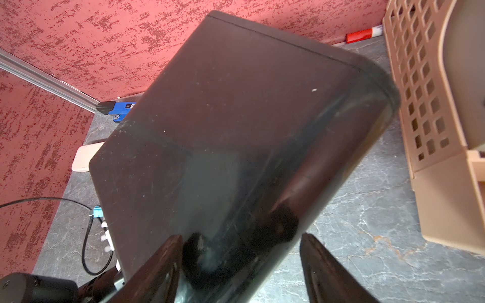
Along the tool axis, the red marker seen at 363,34 sits beyond the tool tip by 0.288m.
With respect to the fingers, the red marker seen at 363,34 is located on the right.
Relative to where the jaws point in the wrist view, the red marker seen at 363,34 is 0.121m up.
